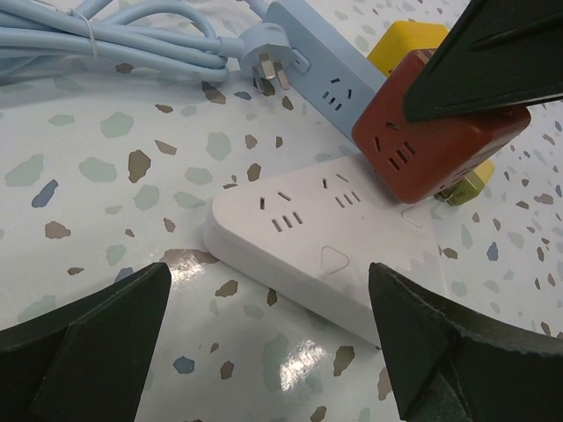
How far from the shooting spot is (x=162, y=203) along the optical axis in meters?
0.187

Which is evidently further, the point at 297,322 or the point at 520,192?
the point at 520,192

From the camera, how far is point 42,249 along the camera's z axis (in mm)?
156

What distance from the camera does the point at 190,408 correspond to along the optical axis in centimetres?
15.5

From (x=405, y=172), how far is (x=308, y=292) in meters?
0.077

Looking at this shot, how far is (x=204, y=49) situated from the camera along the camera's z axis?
20.6 cm

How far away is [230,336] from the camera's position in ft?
0.570

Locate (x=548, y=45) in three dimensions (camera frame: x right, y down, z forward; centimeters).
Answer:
(8.7, -5.6, 11.3)

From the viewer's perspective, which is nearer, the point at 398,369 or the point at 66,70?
the point at 398,369

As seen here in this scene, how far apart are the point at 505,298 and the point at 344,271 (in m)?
0.170

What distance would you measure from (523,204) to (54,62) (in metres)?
0.384

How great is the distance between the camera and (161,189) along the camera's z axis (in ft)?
0.621

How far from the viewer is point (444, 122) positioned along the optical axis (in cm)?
14.9

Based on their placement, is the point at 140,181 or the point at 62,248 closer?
the point at 62,248

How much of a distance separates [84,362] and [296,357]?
11.9 cm

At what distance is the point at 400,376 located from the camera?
0.109 metres

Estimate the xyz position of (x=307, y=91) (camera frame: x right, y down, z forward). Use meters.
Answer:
(0.015, -0.089, 0.250)

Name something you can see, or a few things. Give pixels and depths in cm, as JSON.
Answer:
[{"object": "red cube", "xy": [431, 136], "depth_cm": 15.6}, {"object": "light blue power strip", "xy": [321, 75], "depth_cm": 23.3}]
